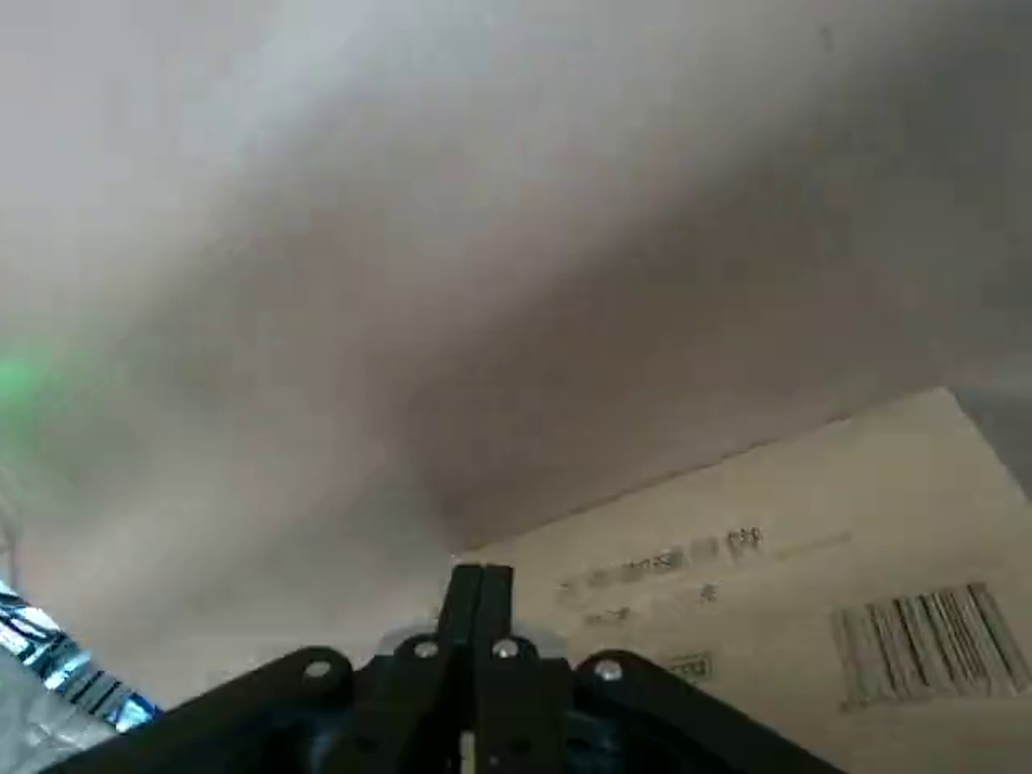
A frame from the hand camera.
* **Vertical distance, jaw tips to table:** 22 cm
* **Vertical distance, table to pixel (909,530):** 10 cm
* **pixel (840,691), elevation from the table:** 17 cm
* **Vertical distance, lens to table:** 33 cm
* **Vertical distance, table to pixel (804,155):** 0 cm
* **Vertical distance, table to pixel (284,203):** 0 cm
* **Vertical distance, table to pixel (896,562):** 11 cm
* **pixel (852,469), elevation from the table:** 5 cm
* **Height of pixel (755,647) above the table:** 14 cm
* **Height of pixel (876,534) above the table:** 10 cm
